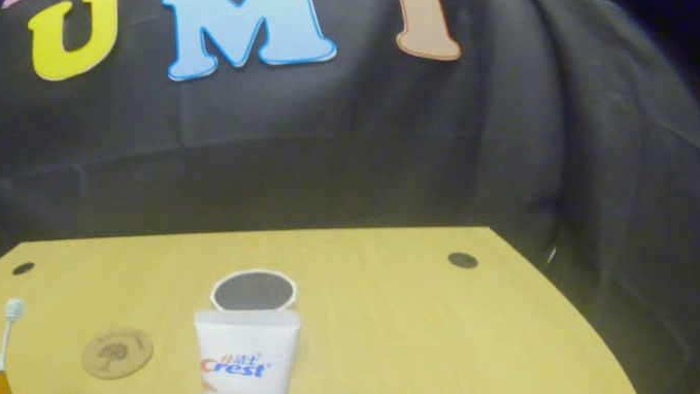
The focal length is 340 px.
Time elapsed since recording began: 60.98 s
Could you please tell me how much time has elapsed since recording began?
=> 60.98 seconds have elapsed since recording began.
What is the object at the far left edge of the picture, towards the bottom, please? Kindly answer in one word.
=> Toothbrush
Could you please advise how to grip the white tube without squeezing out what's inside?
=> Grip it gently by the sides
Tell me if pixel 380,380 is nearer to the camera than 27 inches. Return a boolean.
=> True
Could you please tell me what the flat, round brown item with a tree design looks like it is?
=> A round coaster
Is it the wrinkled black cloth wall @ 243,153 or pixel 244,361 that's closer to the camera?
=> pixel 244,361
